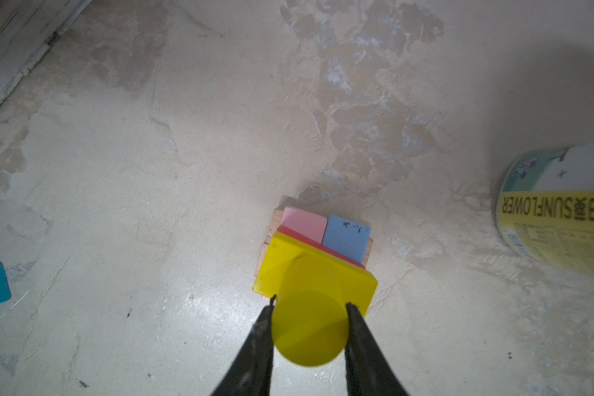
- Does the yellow block at (x=313, y=281) fall short of being as far from the camera as the light blue block at (x=346, y=235)?
- yes
- If the light blue block at (x=346, y=235) and the yellow block at (x=313, y=281) were slid sideways until both sat on one line of sight from the camera, which would block the view of the other, the light blue block at (x=346, y=235) or the yellow block at (x=313, y=281)?
- the yellow block
